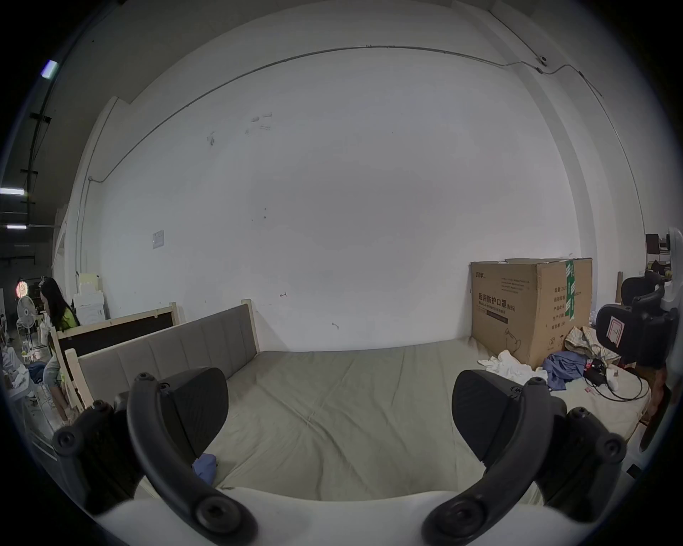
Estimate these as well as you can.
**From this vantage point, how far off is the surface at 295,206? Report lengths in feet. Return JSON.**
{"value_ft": 4.2}

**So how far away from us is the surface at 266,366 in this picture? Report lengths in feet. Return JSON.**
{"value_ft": 3.6}

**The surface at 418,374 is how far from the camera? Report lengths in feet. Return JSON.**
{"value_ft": 2.8}

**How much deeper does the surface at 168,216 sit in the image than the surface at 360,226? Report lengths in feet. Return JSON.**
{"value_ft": 0.7}

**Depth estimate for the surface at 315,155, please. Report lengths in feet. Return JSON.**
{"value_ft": 4.1}

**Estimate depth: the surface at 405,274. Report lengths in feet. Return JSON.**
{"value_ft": 4.0}

